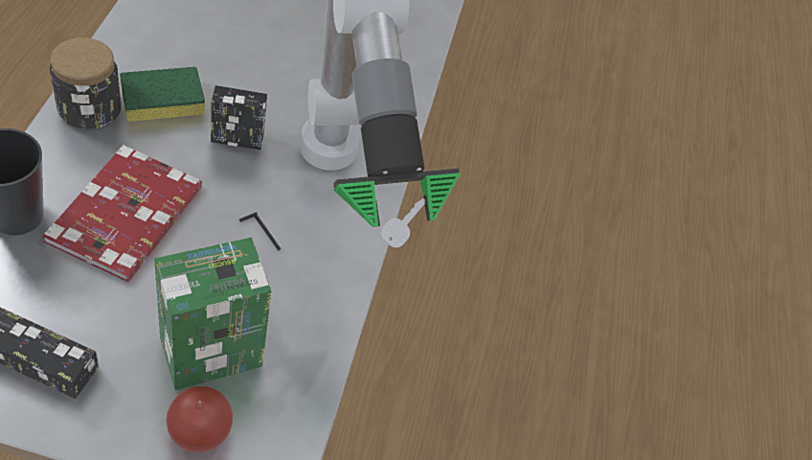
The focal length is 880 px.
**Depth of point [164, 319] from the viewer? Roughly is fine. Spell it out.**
ninety-four centimetres

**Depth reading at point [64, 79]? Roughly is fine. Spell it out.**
one hundred twelve centimetres

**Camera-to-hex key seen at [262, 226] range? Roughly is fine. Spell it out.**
one hundred fourteen centimetres

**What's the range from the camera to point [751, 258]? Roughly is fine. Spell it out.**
two hundred forty-one centimetres

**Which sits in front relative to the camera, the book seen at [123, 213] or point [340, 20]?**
point [340, 20]

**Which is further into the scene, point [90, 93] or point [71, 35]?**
point [71, 35]

